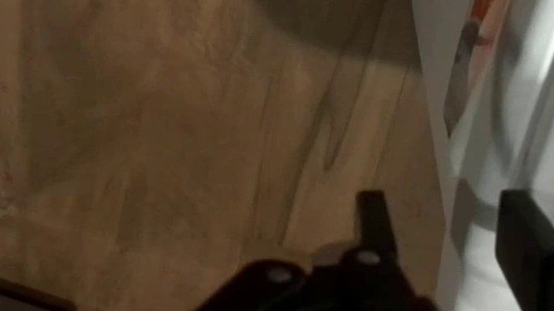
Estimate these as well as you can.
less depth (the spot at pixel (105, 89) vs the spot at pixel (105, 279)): the spot at pixel (105, 89)
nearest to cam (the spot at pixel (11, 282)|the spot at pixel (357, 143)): the spot at pixel (357, 143)
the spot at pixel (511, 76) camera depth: 16cm
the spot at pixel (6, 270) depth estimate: 96cm
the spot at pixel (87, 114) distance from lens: 83cm
